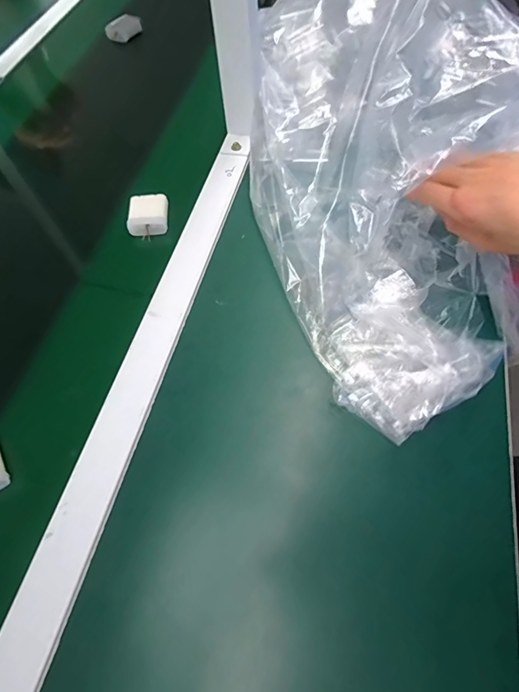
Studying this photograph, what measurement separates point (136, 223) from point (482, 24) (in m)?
0.471

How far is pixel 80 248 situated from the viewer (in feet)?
2.609

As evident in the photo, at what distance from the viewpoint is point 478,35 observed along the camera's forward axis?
0.461m

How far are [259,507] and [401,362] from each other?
0.378 m

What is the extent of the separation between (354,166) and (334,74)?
124mm

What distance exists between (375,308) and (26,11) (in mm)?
1018

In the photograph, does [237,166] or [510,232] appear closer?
[510,232]

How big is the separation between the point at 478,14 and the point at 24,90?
97.5 centimetres

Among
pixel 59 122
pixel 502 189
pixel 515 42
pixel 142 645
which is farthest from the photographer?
pixel 59 122

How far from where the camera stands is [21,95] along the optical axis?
94.4cm

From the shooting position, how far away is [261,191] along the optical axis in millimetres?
428

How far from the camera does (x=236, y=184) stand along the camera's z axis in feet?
1.566

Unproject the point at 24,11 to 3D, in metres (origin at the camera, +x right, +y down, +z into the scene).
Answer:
(-0.494, -0.704, 0.823)

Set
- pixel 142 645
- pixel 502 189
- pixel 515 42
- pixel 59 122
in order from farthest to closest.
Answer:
pixel 59 122 → pixel 515 42 → pixel 142 645 → pixel 502 189

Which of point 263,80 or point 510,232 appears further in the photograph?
point 263,80

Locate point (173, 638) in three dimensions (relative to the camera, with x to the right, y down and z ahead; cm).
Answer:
(-9.1, 31.2, 41.8)

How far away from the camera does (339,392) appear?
341 mm

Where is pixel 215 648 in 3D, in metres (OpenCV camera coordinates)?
(-0.050, 0.342, 0.441)

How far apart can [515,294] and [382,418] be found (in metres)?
0.217

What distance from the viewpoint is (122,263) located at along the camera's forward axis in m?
0.426

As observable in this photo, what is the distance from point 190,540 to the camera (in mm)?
517

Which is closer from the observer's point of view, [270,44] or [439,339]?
[439,339]

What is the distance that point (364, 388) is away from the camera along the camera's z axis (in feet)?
1.092
